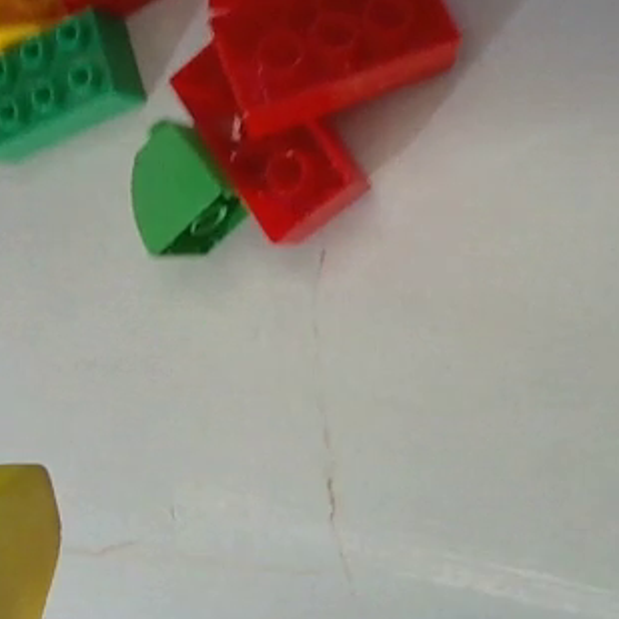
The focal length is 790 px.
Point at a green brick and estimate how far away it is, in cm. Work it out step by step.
Pixel: (49, 85)
Endpoints: (26, 40), (70, 136)
Size in pixels = sqrt((70 - 26)^2 + (136 - 40)^2) = 106 px
Physical size ≈ 3.5 cm
Depth = focal length * physical size / size in pixels = 790 * 3.5 / 106 = 26.1 cm
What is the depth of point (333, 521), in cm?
24.8
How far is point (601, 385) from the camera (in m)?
0.222
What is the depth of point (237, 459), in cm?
26.0
